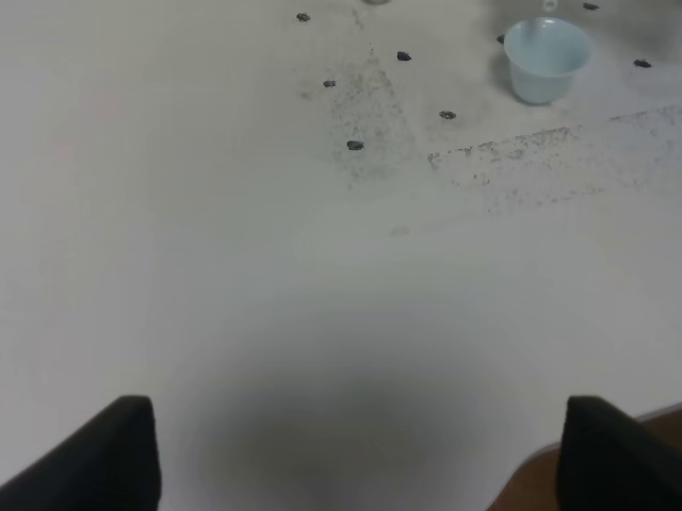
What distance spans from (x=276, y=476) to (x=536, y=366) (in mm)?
146

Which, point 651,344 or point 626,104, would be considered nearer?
point 651,344

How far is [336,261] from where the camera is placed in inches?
15.07

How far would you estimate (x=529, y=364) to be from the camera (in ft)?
1.132

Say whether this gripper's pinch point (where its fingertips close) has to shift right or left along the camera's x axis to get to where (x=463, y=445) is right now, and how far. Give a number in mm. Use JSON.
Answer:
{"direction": "right", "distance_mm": 54}

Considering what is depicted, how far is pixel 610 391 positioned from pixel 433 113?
21.6 centimetres

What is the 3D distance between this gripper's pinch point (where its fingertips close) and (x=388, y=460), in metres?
0.208

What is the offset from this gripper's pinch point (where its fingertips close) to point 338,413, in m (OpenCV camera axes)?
(-0.008, 0.049, 0.208)

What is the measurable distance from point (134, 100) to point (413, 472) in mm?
318

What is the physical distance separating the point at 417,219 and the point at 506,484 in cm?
16.1

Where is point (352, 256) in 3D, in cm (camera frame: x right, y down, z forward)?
(0.3, -0.2, 38.4)

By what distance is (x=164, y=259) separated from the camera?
1.266 feet

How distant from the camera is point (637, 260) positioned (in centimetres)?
37.8

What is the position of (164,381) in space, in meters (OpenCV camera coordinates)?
(-0.096, 0.064, 0.343)

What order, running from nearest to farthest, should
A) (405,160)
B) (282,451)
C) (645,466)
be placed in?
(645,466)
(282,451)
(405,160)

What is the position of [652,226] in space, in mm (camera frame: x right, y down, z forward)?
(183, -20, 391)

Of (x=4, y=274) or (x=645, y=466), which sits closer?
(x=645, y=466)

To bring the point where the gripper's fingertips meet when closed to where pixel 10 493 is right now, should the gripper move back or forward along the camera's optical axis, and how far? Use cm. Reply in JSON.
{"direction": "back", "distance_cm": 3.4}

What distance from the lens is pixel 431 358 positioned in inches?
13.70

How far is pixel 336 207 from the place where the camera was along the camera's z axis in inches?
15.95

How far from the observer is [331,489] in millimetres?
312

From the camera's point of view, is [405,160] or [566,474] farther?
[405,160]

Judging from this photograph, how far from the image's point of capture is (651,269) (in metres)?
0.374

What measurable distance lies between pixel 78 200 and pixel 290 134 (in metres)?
0.142

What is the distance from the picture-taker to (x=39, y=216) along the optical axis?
405 millimetres

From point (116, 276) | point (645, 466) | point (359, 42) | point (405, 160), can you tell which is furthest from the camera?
point (359, 42)

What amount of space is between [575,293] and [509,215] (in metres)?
0.063
